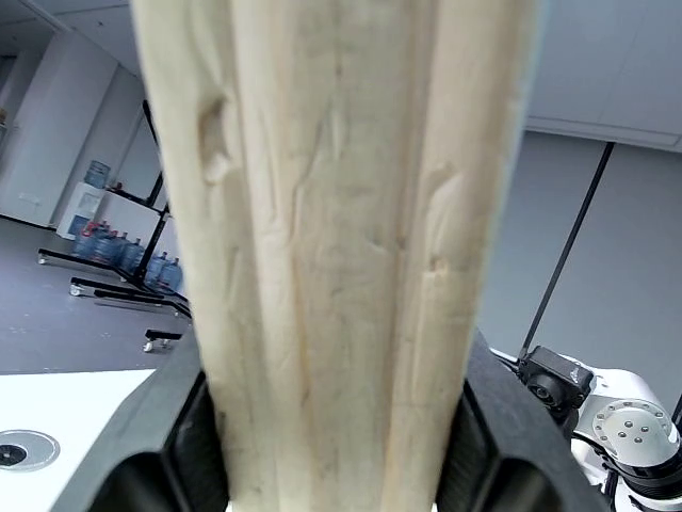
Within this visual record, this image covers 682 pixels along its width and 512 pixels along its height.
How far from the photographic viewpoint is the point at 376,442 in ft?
0.201

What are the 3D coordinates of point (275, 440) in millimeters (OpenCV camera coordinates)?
(-12, 30, 61)

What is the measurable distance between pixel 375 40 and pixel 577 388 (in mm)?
266

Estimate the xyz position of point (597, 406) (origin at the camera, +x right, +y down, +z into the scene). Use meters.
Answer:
(0.197, 0.098, 0.248)

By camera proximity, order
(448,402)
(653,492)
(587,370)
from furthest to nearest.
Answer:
(653,492), (587,370), (448,402)

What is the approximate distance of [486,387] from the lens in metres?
0.061

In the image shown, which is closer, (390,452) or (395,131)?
(395,131)

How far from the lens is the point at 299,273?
0.165 ft

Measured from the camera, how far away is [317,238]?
0.048 m

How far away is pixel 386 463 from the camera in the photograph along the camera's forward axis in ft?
0.207

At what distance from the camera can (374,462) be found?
6.3 cm

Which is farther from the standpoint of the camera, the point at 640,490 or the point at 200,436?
the point at 640,490

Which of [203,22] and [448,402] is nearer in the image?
[203,22]

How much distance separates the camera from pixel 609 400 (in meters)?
0.248

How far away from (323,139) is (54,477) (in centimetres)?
38.1

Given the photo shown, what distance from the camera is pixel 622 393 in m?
0.252

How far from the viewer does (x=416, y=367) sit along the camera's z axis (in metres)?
0.056

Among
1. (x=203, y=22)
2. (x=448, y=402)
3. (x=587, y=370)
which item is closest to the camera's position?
(x=203, y=22)

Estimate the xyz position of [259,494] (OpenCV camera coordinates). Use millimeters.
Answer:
(-17, 45, 67)

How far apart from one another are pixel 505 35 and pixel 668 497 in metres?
0.454

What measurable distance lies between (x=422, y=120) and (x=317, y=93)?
0.045 ft
